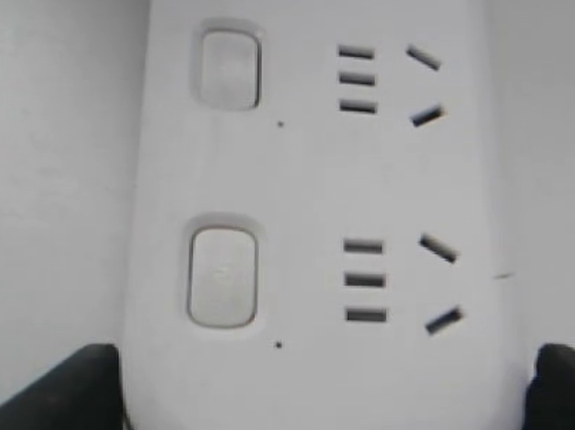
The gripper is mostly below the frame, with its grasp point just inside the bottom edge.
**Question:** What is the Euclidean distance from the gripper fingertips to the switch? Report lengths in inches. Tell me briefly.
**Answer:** approx 1.3 inches

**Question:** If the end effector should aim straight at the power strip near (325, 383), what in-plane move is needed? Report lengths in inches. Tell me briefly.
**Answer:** 0.0 inches left and 0.6 inches up.

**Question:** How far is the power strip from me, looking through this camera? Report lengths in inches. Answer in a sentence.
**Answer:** It's roughly 4.1 inches from the lens.

